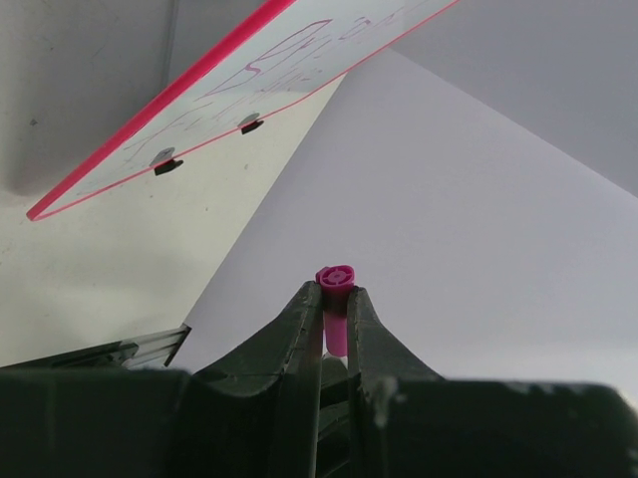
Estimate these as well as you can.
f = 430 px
Find the depth of pixel column 164, row 258. [inches] No need to be exact.
Answer:
about 25 inches
Where along the depth axis is pixel column 57, row 164, counting from the camera? [inches] No need to be exact.
Answer:
about 14 inches
depth of pixel column 630, row 276
[inches] No need to be exact.
Answer:
about 33 inches
Please determine how far apart pixel column 362, row 143 and pixel column 164, row 258 are. [inches] No need to be exact.
Answer:
about 19 inches
Of the two, pixel column 10, row 99 and pixel column 263, row 130, which is closest to the camera?
Answer:
pixel column 10, row 99
distance from camera to pixel column 362, row 143? [inches] No need to be exact.
Answer:
about 36 inches
